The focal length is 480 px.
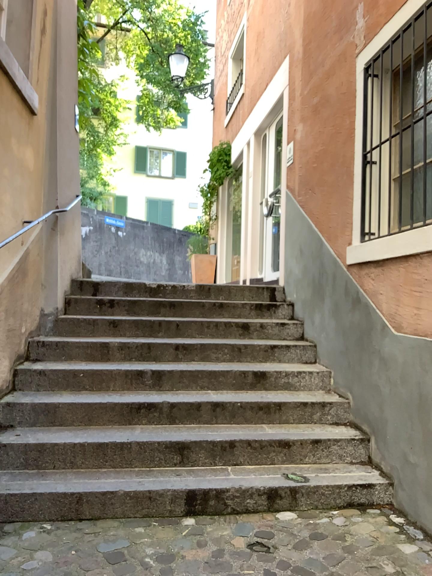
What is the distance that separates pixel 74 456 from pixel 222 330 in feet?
5.80

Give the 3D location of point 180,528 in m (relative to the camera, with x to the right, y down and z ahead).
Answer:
(-0.18, 1.20, 2.39)

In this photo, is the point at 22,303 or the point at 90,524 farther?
the point at 22,303

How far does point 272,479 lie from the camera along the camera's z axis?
2.69m

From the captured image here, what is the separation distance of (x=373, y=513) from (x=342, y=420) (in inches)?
29.6

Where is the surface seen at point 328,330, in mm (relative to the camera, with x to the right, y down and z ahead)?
(865, 344, 3748)

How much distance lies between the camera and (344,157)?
11.7ft

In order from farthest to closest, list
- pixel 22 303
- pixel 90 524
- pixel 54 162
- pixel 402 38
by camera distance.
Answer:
pixel 54 162
pixel 22 303
pixel 402 38
pixel 90 524

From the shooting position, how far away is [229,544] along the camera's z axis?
2260 mm

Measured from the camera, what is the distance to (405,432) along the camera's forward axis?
8.58 ft

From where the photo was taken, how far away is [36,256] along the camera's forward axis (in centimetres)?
356

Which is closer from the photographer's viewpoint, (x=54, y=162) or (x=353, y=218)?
(x=353, y=218)

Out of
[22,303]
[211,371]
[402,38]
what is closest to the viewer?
[402,38]

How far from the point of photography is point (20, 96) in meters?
3.22

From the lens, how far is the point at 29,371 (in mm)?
3398

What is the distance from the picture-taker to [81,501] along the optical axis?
2.49 meters

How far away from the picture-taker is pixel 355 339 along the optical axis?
10.8 ft

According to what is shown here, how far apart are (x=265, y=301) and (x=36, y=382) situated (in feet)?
7.52

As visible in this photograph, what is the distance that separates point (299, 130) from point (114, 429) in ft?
10.8

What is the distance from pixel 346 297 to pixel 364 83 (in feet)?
4.85

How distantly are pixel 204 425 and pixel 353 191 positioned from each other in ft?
6.24

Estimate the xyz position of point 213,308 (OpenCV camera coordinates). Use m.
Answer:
(-0.03, 0.20, 4.51)

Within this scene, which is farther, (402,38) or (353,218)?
(353,218)
